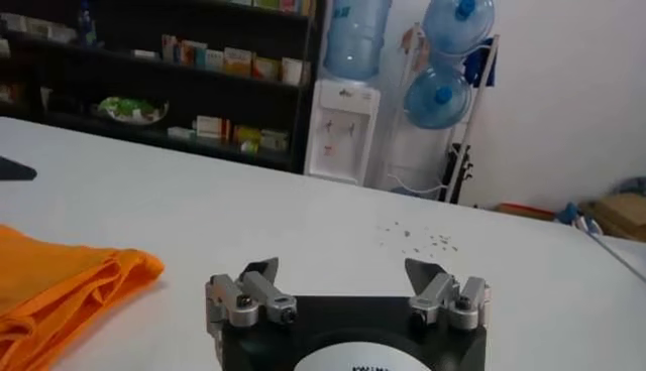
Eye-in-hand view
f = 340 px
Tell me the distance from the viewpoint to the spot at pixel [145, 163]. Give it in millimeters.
Approx. 595 mm.
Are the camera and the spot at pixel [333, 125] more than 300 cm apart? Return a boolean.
False
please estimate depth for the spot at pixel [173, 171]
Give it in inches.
Approx. 22.9 in.
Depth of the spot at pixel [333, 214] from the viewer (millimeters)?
Approx. 527 mm.
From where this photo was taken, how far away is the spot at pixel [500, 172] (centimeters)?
Approx. 190.1 cm.
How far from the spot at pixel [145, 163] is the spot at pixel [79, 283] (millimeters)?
Approx. 362 mm.
